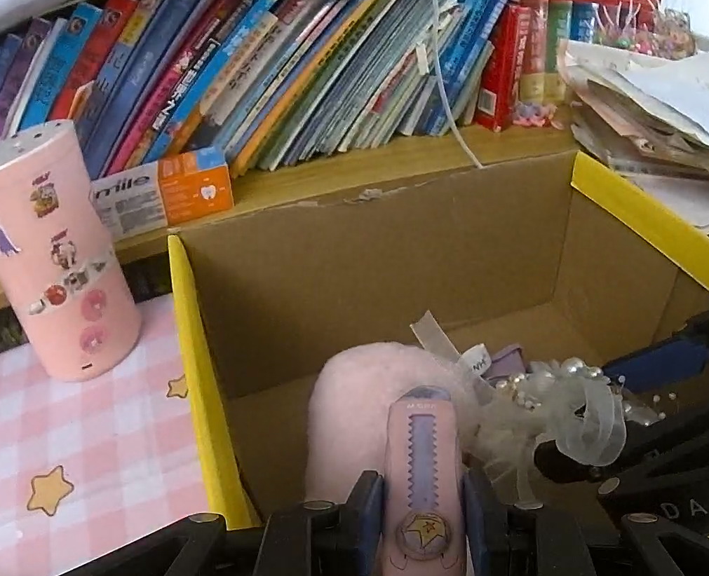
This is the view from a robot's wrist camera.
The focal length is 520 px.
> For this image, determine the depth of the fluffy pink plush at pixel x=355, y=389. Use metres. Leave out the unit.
0.214
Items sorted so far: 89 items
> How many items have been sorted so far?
89 items
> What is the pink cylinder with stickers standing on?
It is standing on a pink and white checked cloth.
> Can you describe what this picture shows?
A gripper holds a slim pink object with a star on it over an open cardboard box containing a fluffy pink item and a pearl-and-ribbon ornament, with a sticker-covered pink cylinder on a checked cloth and a shelf of books behind.
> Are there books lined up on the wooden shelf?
Yes, a row of books is lined up on the shelf.
